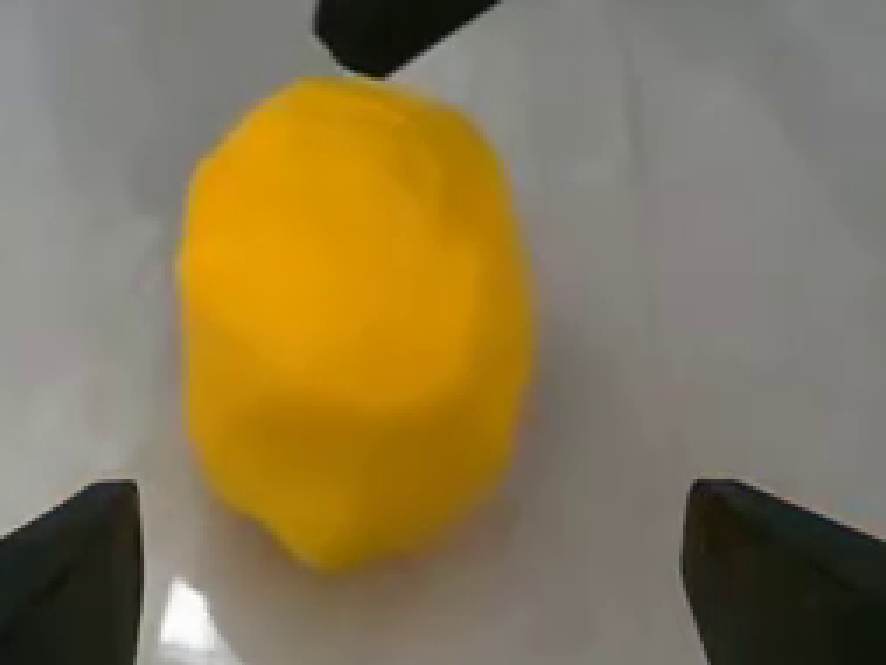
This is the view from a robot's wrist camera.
From this photo, how wide is the plump orange-yellow lemon-shaped toy fruit at column 351, row 257?
1) 0.07 meters 2) 0.04 meters 3) 0.02 meters 4) 0.13 meters
-> 2) 0.04 meters
what depth is the plump orange-yellow lemon-shaped toy fruit at column 351, row 257 at
1) 0.23 meters 2) 0.41 meters 3) 0.13 meters 4) 0.08 meters
-> 3) 0.13 meters
Along whichever side is longest, how long is the plump orange-yellow lemon-shaped toy fruit at column 351, row 257?
1) 0.03 meters 2) 0.20 meters 3) 0.06 meters 4) 0.11 meters
-> 3) 0.06 meters
